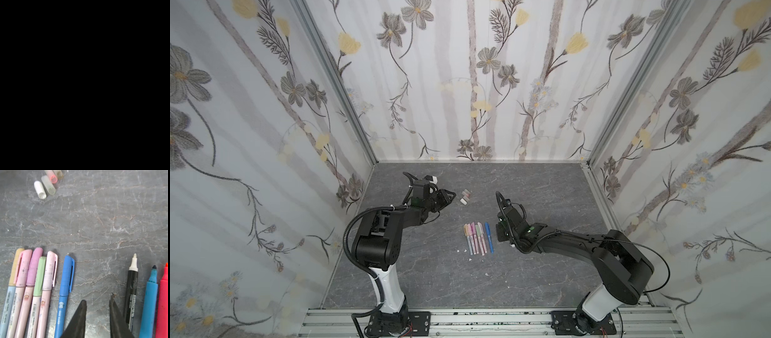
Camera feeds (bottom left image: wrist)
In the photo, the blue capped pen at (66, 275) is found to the left of the gripper.
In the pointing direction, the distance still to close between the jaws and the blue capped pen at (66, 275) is 6 cm.
